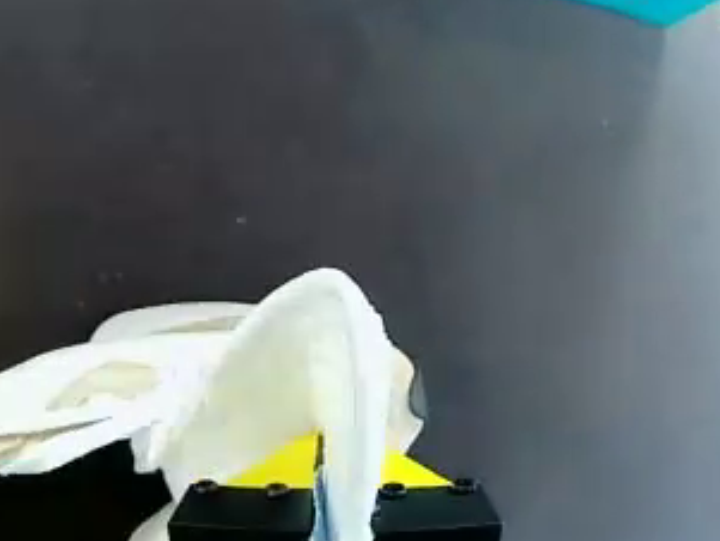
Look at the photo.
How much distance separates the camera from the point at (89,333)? Estimated at 7.2 in.
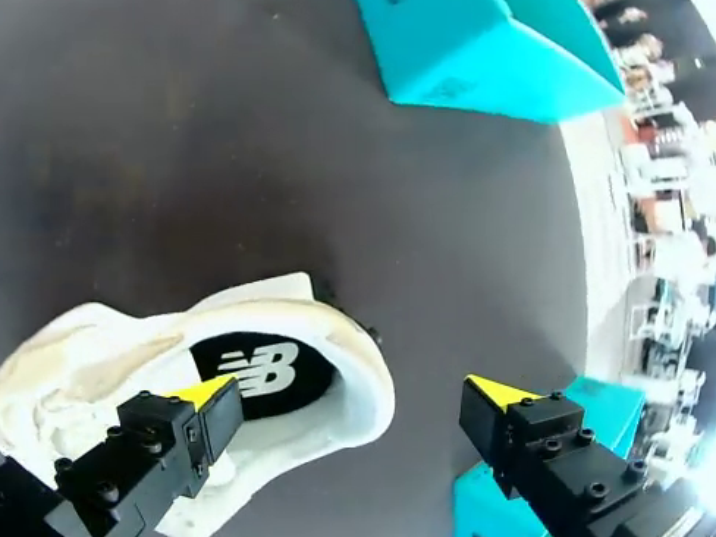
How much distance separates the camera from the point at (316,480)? Estimated at 8.8 in.
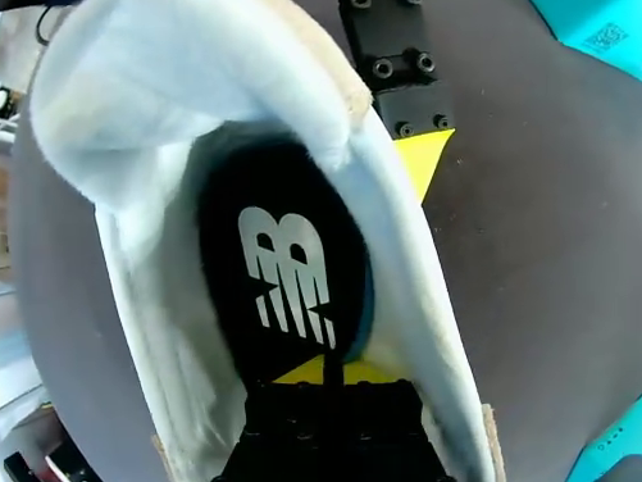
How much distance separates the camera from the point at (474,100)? Estimated at 4.8 in.
